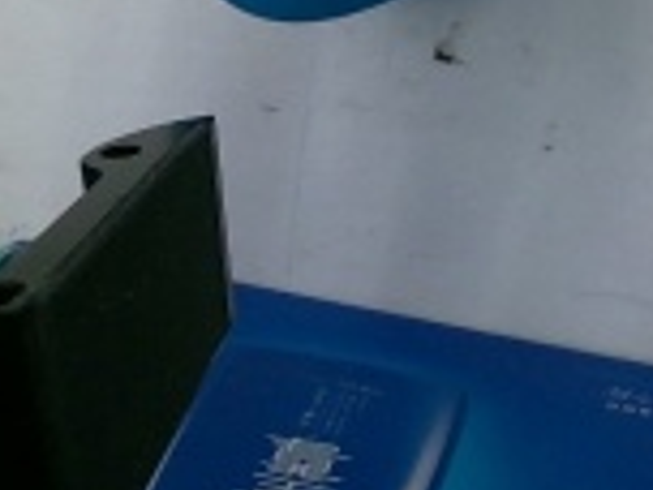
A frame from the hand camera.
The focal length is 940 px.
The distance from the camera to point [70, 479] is 3.1 in.
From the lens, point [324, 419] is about 9.4 in away.
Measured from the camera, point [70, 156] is 12.5 in away.
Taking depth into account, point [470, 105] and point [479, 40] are 0.8 in apart.
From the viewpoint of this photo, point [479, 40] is 10.9 in away.
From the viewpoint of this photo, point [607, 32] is 10.5 in away.
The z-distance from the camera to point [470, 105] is 11.2 in.
